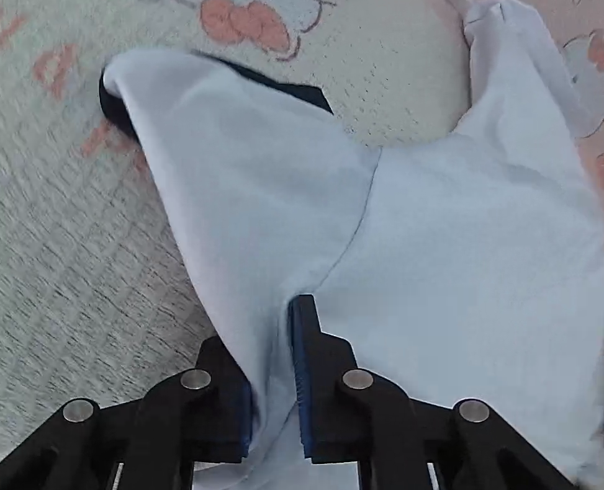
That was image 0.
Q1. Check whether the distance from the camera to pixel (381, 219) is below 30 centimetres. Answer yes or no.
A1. yes

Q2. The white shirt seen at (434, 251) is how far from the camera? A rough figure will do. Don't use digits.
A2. sixteen centimetres

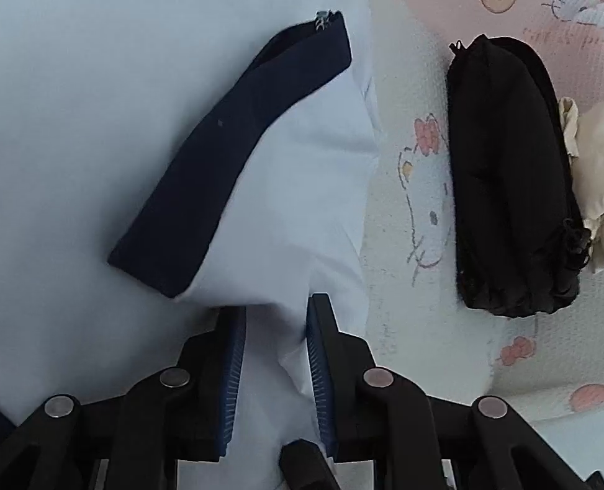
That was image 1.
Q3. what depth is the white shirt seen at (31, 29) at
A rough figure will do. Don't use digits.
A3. six centimetres

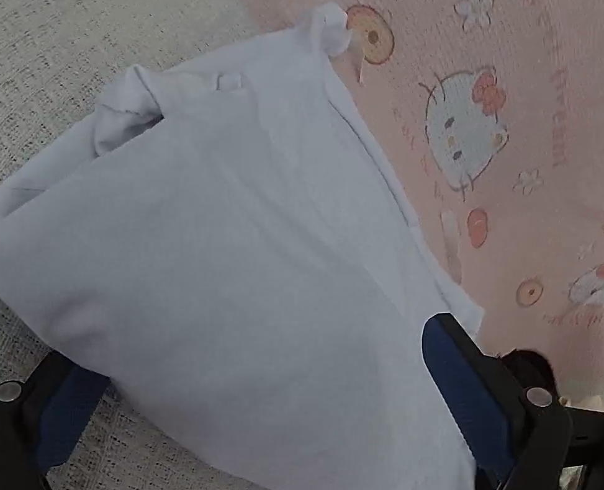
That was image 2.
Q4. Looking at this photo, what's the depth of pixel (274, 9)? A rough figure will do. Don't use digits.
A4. twenty-three centimetres

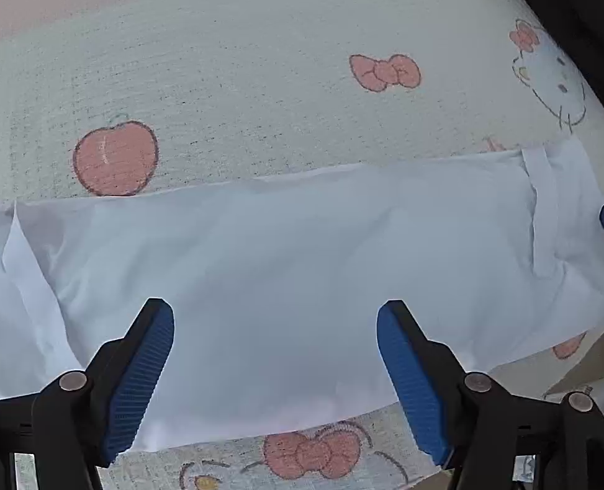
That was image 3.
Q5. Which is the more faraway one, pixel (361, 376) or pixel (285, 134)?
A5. pixel (285, 134)

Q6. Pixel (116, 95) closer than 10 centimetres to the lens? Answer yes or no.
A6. no

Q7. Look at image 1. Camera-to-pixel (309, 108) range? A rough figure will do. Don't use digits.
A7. thirteen centimetres

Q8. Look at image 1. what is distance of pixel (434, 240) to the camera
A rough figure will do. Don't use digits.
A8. twenty-eight centimetres

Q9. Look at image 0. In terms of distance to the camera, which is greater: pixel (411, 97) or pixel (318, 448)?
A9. pixel (411, 97)

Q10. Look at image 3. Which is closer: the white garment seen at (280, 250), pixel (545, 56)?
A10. the white garment seen at (280, 250)

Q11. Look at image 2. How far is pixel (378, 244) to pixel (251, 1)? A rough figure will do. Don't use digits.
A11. seventeen centimetres

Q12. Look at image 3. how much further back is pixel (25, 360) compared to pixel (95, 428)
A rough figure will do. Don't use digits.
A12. seven centimetres

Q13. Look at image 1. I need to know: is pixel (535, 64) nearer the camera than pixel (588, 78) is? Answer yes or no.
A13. yes

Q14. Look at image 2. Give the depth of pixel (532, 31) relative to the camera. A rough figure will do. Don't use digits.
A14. thirty-six centimetres

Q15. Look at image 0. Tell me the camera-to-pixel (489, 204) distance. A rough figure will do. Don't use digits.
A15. eighteen centimetres

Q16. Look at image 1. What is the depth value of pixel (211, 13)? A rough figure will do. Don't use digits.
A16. eleven centimetres

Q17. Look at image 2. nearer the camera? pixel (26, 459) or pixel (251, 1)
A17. pixel (26, 459)

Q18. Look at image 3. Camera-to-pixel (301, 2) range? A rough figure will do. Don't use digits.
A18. twenty-seven centimetres

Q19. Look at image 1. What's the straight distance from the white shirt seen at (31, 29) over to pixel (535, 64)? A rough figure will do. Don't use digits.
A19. thirty-nine centimetres

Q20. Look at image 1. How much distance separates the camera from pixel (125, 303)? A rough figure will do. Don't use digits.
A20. nine centimetres

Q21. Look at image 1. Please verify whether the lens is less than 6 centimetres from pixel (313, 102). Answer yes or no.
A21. no

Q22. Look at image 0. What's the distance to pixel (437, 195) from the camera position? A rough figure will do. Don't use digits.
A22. seventeen centimetres

